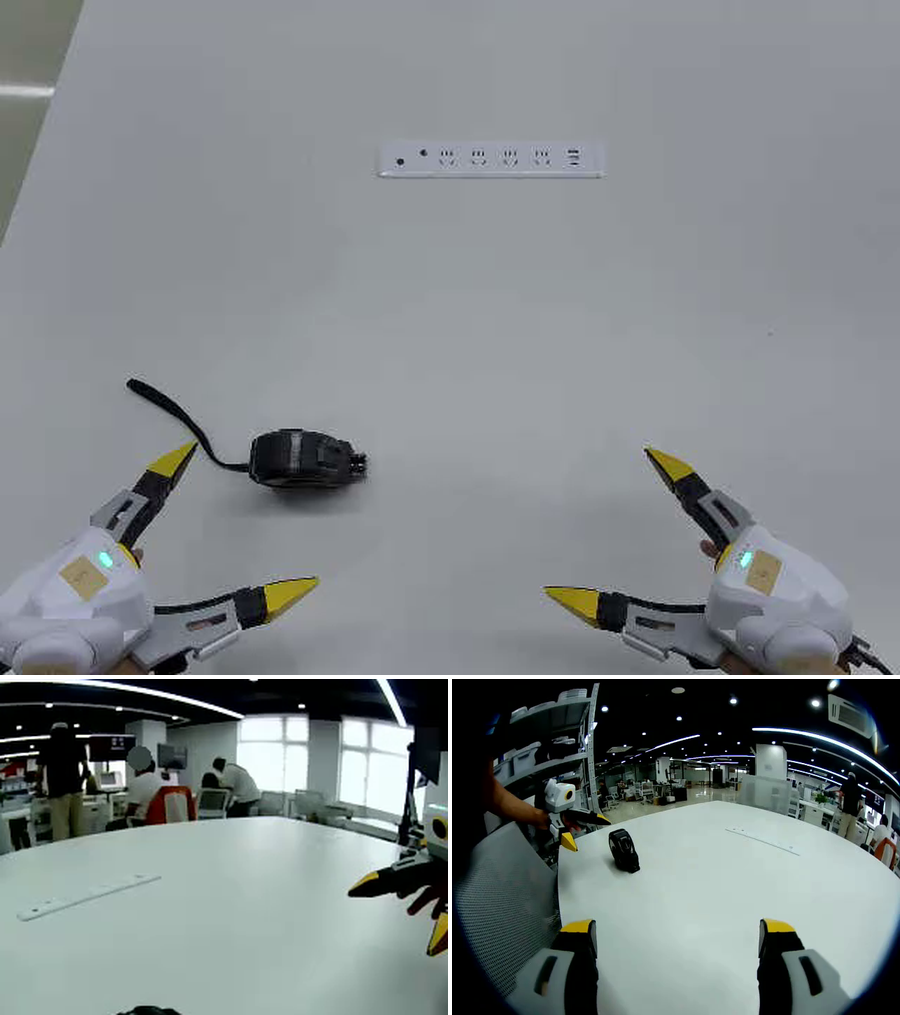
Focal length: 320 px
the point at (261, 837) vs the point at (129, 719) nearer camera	The point at (261, 837).
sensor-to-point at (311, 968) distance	33.5 cm.
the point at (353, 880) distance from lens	69.0 cm.
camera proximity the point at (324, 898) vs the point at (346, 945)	The point at (346, 945).
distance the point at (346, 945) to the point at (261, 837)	70.4 cm.
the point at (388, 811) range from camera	472.0 cm.
